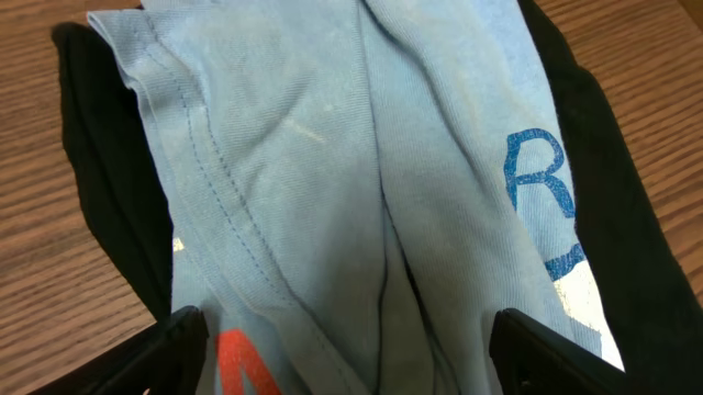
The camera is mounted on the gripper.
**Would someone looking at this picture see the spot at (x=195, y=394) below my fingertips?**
yes

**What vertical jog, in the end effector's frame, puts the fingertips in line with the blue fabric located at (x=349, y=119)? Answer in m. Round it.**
0.05 up

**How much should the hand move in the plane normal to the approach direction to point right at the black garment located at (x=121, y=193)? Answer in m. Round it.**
0.07 to the left, 0.03 up

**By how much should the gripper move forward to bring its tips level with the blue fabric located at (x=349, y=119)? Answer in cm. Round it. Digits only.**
4

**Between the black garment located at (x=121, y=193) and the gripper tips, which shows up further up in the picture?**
the black garment located at (x=121, y=193)

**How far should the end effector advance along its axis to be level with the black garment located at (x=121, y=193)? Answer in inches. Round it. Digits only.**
1

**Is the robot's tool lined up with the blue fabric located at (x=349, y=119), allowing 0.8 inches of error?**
no

